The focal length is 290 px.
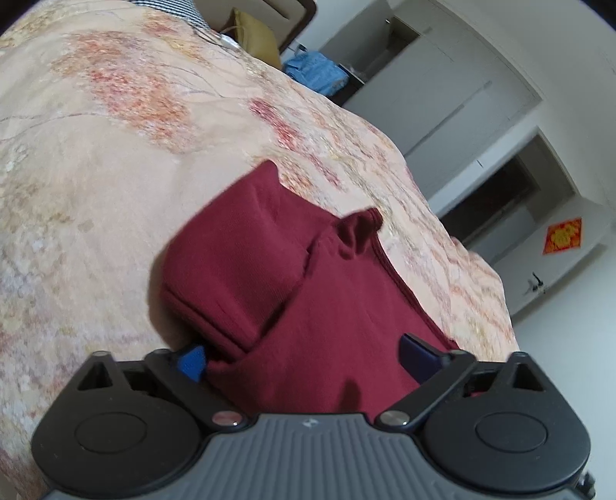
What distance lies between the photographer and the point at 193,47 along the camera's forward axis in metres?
0.397

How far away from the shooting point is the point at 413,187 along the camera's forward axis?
148.5 centimetres

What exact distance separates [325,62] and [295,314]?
274.1cm

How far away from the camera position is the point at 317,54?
2.098 meters

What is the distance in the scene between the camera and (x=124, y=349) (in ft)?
0.336

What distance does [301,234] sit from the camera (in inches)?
9.59

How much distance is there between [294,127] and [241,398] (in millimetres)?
519

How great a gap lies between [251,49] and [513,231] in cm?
391.3

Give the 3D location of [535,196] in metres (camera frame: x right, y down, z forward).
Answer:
(3.332, -1.049, 3.178)

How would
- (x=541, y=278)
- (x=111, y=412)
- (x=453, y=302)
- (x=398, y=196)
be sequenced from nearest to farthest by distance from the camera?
1. (x=111, y=412)
2. (x=453, y=302)
3. (x=398, y=196)
4. (x=541, y=278)

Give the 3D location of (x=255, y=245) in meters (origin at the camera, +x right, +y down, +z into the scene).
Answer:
(-0.031, -0.012, 0.158)

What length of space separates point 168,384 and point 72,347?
0.207 feet

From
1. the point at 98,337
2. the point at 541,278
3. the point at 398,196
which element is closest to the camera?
the point at 98,337

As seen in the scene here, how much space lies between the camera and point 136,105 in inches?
7.59

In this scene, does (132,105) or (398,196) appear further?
(398,196)

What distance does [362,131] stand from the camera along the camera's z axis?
1330 mm

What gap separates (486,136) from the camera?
2235 millimetres

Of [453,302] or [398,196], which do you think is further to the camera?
[398,196]

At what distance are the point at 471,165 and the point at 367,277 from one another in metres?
2.810

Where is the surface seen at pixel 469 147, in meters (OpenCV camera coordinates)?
(1.566, -1.181, 2.346)

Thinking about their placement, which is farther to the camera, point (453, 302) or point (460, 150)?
point (460, 150)

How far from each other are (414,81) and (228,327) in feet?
10.128

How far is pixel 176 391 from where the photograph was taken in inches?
2.69
